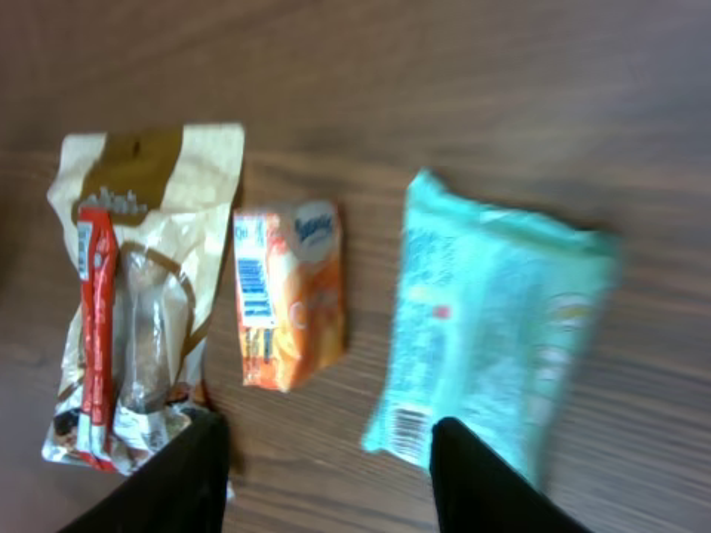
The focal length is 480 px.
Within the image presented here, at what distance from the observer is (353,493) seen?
0.247m

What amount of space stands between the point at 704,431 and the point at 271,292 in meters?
0.163

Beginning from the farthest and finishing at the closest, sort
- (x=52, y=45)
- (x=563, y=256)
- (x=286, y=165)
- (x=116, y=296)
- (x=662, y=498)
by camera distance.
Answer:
1. (x=52, y=45)
2. (x=116, y=296)
3. (x=286, y=165)
4. (x=662, y=498)
5. (x=563, y=256)

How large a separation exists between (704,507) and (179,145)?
0.938ft

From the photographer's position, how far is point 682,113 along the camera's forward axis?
0.163 m

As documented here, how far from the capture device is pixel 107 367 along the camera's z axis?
26.9 cm

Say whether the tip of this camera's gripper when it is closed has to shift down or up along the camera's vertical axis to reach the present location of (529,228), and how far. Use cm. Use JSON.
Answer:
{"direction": "up", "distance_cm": 4.7}

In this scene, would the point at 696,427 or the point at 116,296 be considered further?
the point at 116,296

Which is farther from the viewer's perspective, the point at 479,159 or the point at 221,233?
the point at 221,233

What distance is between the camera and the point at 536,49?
0.179 meters

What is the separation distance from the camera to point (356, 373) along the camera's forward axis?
9.30 inches

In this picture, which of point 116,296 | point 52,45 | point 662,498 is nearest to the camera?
point 662,498

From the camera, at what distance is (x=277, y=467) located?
0.884 ft

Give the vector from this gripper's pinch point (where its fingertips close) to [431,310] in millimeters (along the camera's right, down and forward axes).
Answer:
(34, -18, 92)

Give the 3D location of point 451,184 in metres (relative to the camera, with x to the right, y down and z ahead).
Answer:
(0.039, -0.034, 0.201)

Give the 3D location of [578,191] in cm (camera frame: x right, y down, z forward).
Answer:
(8.2, -2.8, 18.0)

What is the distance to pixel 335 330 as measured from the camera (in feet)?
0.736

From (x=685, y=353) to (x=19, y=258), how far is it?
0.431 meters

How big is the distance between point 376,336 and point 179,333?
0.119 metres

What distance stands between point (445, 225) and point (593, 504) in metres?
0.126

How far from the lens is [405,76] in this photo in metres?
0.204

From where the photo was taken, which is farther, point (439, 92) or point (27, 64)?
point (27, 64)

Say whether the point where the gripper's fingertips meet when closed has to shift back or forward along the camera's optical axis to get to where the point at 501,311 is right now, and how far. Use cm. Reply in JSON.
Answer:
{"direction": "forward", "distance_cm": 7.8}

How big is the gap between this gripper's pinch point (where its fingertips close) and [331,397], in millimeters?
154

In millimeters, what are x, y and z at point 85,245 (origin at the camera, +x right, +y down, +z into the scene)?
(-155, -12, 267)

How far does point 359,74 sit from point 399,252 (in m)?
0.081

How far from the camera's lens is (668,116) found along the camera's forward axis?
164mm
